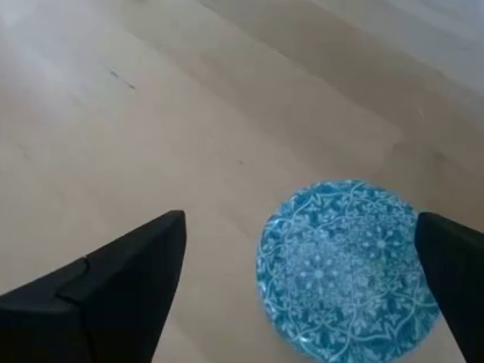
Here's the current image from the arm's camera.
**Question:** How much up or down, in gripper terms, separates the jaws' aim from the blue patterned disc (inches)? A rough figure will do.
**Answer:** 1 inch down

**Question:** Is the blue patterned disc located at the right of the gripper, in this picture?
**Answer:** Yes

